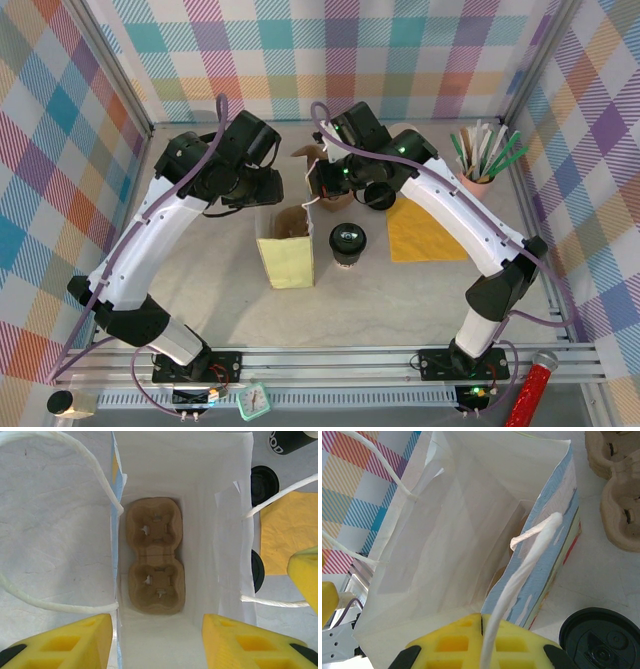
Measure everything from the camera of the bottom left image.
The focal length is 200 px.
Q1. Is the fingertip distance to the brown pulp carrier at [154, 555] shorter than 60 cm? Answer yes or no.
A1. Yes.

